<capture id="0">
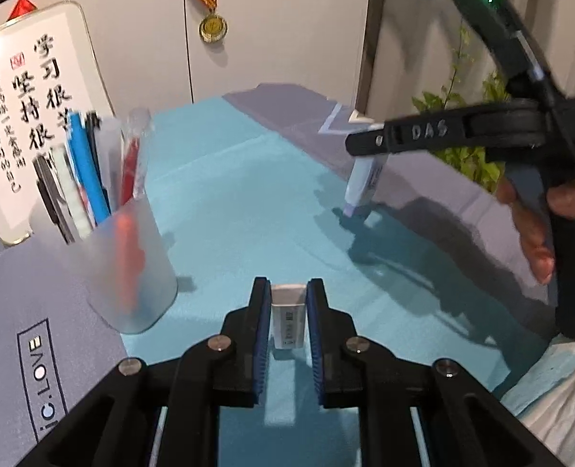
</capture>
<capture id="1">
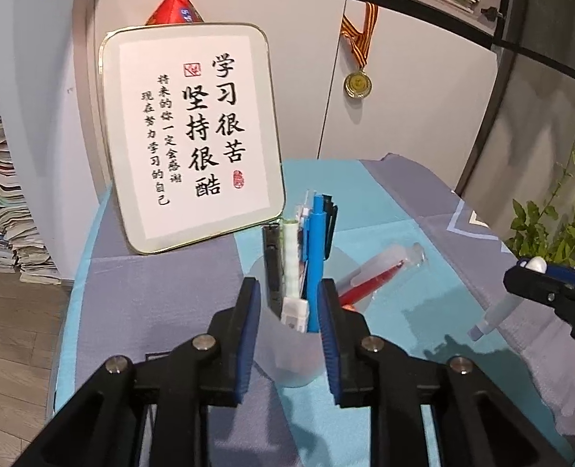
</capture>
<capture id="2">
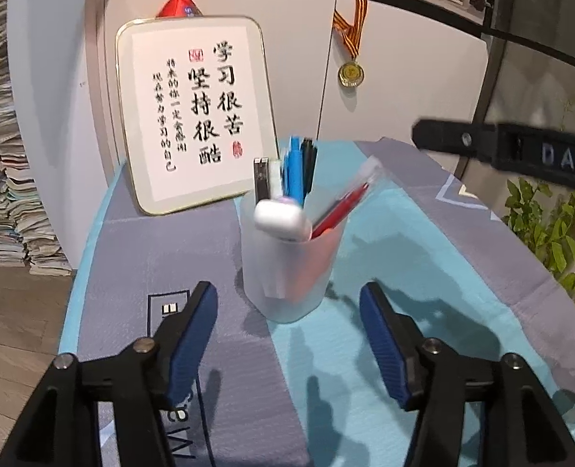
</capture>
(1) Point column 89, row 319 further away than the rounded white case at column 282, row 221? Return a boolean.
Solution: true
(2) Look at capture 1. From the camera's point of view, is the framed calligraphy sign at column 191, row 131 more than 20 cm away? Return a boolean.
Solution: true
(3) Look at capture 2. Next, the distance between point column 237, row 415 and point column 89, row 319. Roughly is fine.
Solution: ~15 cm
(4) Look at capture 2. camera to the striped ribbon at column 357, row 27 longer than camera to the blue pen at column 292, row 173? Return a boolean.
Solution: true
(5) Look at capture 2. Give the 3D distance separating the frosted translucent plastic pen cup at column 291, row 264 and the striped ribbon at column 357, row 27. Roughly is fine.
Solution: 63 cm
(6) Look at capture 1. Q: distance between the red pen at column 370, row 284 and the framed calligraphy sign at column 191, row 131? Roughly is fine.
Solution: approx 23 cm
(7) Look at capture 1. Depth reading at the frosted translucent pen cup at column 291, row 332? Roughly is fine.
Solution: 15 cm from the camera.
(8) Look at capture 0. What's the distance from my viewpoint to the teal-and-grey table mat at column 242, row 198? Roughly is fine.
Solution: Looks like 28 cm.
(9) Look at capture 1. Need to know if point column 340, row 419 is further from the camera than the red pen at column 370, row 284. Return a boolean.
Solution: true
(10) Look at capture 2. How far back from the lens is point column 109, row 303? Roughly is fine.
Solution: Close to 23 cm.
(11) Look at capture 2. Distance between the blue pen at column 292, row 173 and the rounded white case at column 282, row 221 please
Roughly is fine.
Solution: I get 8 cm.
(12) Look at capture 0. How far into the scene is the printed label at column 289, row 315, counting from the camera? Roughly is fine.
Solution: Roughly 13 cm from the viewpoint.
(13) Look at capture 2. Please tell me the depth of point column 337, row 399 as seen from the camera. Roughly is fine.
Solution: 19 cm, roughly.
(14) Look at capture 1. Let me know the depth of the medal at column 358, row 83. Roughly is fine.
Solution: Roughly 59 cm from the viewpoint.
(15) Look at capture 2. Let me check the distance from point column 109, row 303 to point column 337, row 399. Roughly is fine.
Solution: Straight line: 21 cm.
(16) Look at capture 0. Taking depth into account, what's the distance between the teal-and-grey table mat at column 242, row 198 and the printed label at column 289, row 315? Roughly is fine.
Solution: Around 17 cm, point to point.
